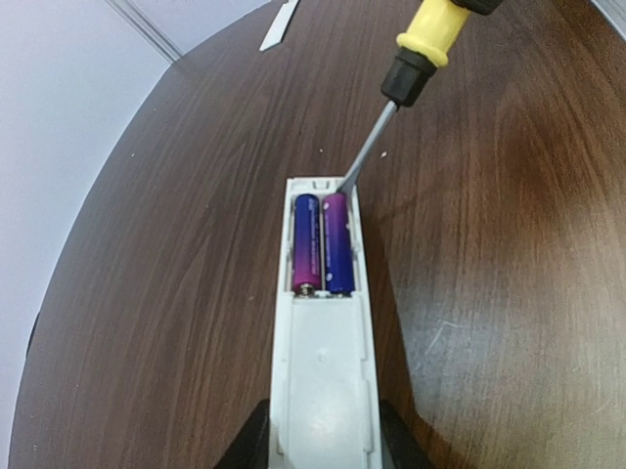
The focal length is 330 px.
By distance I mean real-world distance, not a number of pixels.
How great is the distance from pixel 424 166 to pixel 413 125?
3.0 centimetres

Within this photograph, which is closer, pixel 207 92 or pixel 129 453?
pixel 129 453

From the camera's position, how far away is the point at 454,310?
0.11 metres

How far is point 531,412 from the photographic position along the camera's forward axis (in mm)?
80

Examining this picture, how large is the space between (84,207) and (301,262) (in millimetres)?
537

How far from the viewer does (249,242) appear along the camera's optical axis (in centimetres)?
18.2

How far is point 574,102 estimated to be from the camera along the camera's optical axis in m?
0.12

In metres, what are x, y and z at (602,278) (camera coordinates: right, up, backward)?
(0.097, -0.012, -0.085)

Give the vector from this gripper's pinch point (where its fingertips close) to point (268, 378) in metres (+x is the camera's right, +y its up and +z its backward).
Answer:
(-0.024, -0.006, -0.043)

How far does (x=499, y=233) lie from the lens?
11.3 centimetres

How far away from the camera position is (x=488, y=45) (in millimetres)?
160

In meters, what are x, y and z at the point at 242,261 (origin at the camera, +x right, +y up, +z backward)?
(-0.044, -0.010, -0.179)

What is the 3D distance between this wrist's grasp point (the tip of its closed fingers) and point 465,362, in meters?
0.05

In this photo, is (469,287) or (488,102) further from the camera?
(488,102)

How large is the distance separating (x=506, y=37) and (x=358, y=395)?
0.21m

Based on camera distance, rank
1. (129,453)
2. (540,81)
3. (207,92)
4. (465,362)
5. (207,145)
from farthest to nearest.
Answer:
(207,92) > (207,145) > (129,453) > (540,81) > (465,362)

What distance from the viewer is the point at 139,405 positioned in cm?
17.2

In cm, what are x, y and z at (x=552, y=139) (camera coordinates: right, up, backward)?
(10.2, 4.6, -11.6)

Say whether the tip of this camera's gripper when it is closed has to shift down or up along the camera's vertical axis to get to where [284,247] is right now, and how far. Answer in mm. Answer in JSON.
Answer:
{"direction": "up", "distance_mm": 52}

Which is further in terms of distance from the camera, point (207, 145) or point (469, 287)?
point (207, 145)

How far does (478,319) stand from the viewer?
104mm

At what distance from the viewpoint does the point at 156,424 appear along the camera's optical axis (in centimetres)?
15.7

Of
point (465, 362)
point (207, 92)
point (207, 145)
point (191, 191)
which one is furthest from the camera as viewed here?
point (207, 92)

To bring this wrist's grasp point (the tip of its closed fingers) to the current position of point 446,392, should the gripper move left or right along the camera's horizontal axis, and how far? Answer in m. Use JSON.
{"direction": "right", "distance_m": 0.041}

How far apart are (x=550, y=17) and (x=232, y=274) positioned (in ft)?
0.86

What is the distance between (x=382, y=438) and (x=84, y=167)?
657mm

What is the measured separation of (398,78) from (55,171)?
62.1 cm
